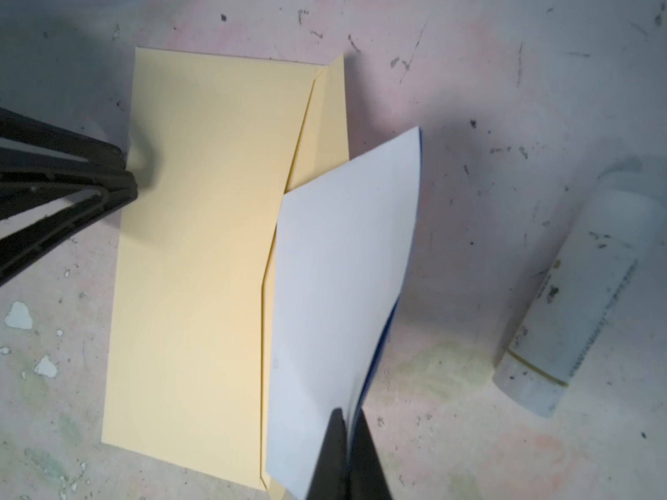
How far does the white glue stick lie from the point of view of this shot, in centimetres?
10.9 cm
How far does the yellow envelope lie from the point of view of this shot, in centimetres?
15.2 cm
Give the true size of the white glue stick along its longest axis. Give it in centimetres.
12.0 cm
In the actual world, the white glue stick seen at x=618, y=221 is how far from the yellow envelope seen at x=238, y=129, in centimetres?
17.7 cm
